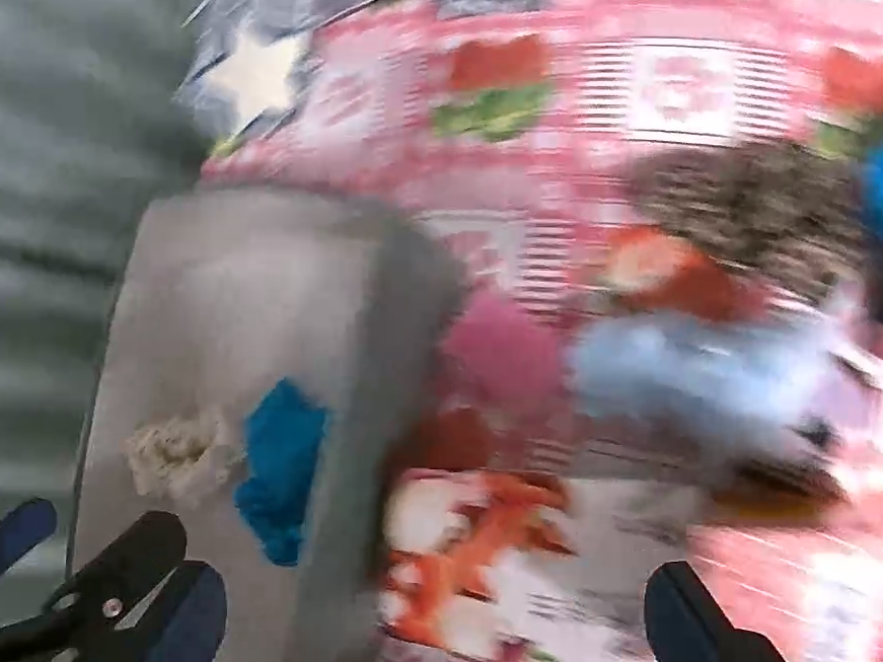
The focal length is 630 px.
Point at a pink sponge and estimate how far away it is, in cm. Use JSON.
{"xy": [508, 359], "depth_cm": 33.2}
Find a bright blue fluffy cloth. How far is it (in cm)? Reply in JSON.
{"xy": [733, 386], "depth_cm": 22.0}
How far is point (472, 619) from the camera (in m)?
0.280
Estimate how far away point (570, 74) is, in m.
0.349
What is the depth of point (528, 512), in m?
0.275
